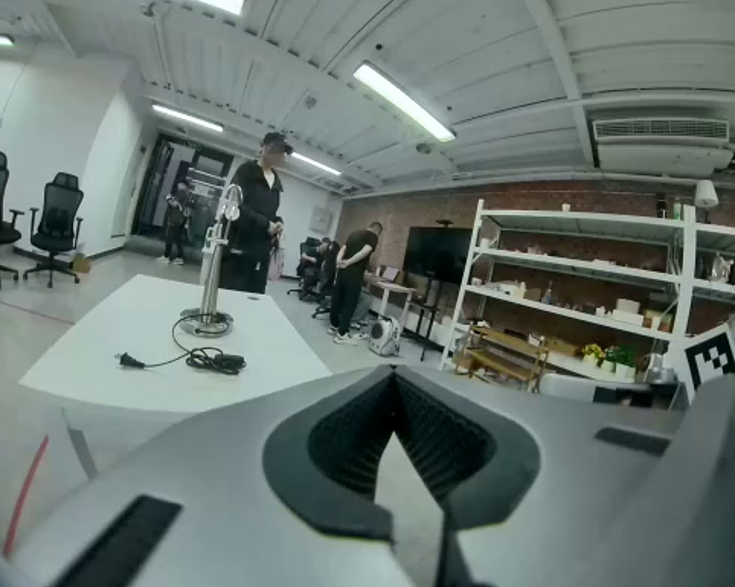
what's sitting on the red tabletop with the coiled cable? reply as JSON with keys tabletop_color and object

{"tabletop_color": "white, not red", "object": "shiny metal stand with a round base"}

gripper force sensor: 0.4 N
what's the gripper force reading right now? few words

0.4 N

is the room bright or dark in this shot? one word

Bright

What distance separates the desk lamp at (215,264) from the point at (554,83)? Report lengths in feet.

9

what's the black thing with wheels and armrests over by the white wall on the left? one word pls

Chair

